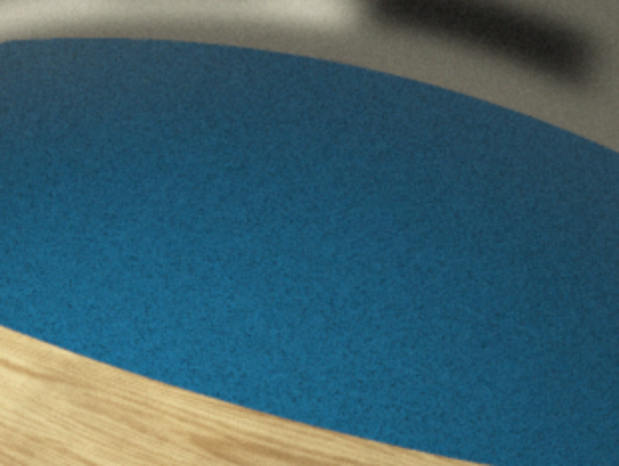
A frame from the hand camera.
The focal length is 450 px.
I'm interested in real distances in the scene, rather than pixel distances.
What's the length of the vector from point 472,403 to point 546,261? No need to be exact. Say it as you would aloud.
Three feet.
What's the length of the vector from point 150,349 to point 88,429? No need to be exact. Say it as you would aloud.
Three feet.
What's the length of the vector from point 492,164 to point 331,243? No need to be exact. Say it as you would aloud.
Five feet.
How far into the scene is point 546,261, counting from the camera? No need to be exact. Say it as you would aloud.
Six feet.
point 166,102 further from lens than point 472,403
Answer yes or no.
Yes.
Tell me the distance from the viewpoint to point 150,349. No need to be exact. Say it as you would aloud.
Three feet.
